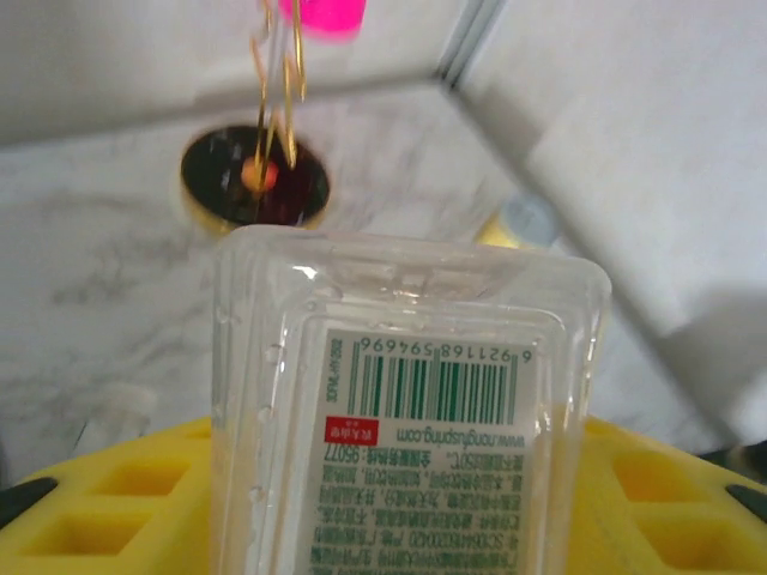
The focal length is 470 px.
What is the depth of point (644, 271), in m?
0.611
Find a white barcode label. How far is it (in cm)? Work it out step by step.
Position in the image: (422, 466)
Edge pixels: (311, 451), (530, 468)
Size in the image = √((530 - 311)² + (468 - 451)²) = 220 px
Real size ≈ 2.9 cm
Distance = focal length × real size / size in the image = 470 × 2.9 / 220 = 6.2 cm
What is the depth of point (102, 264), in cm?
41.3
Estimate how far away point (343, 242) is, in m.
0.063
